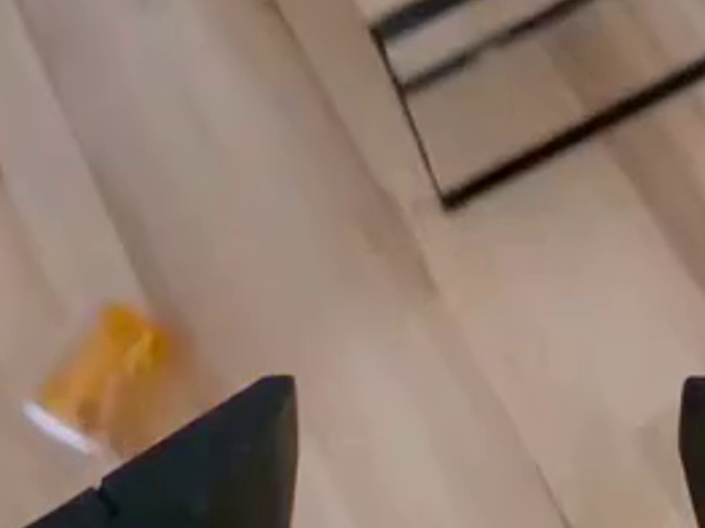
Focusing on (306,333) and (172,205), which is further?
(172,205)

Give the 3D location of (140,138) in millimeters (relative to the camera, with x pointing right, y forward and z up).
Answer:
(-118, 502, 71)

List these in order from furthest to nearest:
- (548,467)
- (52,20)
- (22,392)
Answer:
(52,20) > (22,392) > (548,467)

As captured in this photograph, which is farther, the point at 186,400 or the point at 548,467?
the point at 186,400

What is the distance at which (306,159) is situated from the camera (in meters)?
0.477

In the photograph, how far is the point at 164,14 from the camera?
518 millimetres

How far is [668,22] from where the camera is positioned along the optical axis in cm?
44.9

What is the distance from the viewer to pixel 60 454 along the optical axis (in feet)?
1.537

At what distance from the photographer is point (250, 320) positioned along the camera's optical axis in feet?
1.516

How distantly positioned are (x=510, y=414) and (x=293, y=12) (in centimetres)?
25.5

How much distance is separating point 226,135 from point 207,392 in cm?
14.2

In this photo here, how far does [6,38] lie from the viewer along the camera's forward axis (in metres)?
0.538

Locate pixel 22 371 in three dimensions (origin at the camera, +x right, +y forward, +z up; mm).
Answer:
(-176, 484, -58)

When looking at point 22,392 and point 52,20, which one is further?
point 52,20

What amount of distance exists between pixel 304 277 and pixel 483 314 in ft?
0.315

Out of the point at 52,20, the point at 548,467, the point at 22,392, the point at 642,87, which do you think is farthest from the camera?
the point at 52,20

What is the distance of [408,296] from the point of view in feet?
1.465

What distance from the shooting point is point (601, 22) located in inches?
18.02

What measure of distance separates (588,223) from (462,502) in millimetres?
151

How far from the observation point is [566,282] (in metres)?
0.430

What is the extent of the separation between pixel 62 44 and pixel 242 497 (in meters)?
0.498

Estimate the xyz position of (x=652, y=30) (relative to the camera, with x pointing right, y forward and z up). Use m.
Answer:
(0.159, 0.451, 0.123)

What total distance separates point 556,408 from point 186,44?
29.1 centimetres
